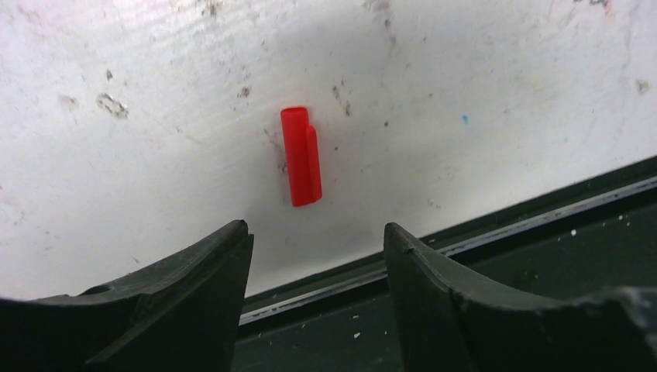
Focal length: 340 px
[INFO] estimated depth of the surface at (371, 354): 199mm
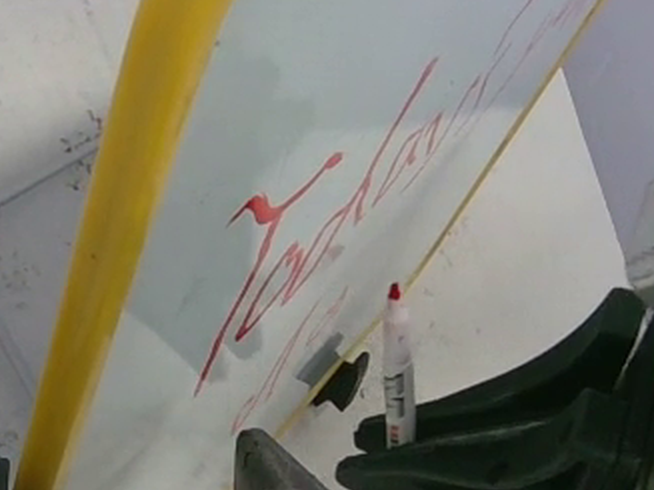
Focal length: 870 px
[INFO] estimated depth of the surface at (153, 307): 112mm
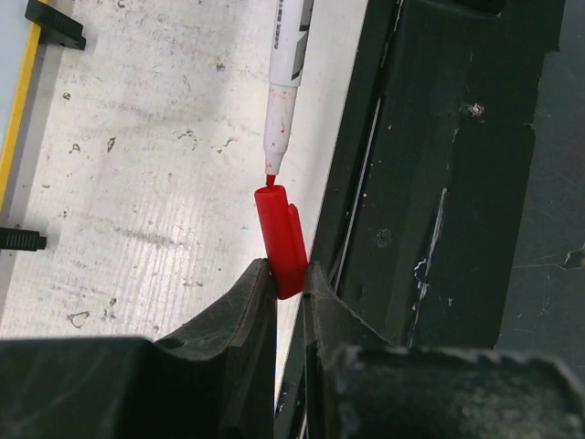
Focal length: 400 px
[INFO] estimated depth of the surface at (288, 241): 136mm
